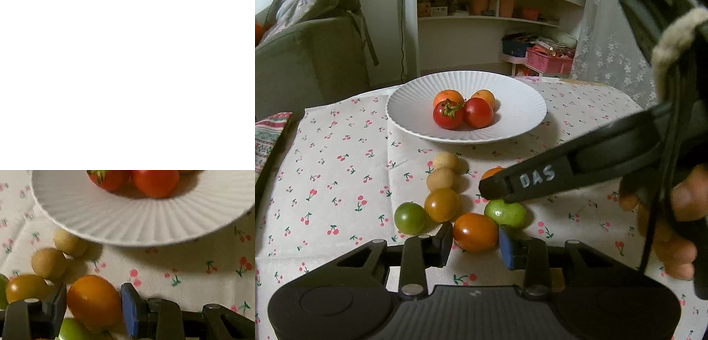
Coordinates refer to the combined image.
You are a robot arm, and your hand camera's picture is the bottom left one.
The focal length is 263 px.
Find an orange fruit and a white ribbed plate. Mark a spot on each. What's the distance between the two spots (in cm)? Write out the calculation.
Orange fruit: pixel (94, 301), depth ≈ 13.1 cm
White ribbed plate: pixel (229, 208), depth ≈ 15.3 cm
Gap across the image ≈ 10.1 cm
Depth gap = 15.3 - 13.1 = 2.2 cm
Distance = sqrt(gap across the image^2 + depth gap^2) = sqrt(10.1^2 + 2.2^2) = 10.3 cm
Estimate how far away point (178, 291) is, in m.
0.168
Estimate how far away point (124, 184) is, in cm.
21.1
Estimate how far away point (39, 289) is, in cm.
17.8
